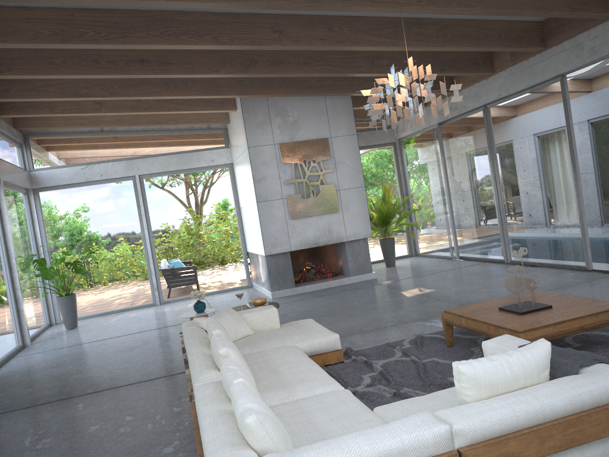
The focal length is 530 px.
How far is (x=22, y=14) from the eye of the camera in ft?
18.4

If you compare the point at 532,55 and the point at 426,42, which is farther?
the point at 532,55

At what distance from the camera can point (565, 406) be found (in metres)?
2.22

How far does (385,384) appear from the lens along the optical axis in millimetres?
4109

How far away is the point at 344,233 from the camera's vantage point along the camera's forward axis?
379 inches

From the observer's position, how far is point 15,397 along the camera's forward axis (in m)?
5.47

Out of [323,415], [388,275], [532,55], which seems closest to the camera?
[323,415]

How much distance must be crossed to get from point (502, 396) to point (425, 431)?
45 centimetres

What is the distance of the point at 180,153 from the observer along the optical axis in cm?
1094

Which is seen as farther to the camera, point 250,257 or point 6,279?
point 250,257

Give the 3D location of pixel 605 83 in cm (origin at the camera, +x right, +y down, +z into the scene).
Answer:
(665, -320, 1166)

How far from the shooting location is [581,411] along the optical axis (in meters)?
2.25

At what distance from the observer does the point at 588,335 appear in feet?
14.9

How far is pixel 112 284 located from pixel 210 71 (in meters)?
5.36

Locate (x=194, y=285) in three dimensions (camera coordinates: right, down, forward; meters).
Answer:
(-2.30, 1.19, 11.04)

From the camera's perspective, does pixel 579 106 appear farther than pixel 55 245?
Yes

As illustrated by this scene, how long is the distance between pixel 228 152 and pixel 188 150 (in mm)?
826

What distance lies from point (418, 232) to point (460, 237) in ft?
5.19

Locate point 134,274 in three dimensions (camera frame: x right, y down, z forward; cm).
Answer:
(-345, 93, 1073)

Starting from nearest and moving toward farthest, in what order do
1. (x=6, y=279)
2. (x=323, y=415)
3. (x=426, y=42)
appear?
1. (x=323, y=415)
2. (x=426, y=42)
3. (x=6, y=279)

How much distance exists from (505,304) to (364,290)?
13.6ft

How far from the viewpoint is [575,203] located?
7429mm

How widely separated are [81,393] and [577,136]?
12.0m
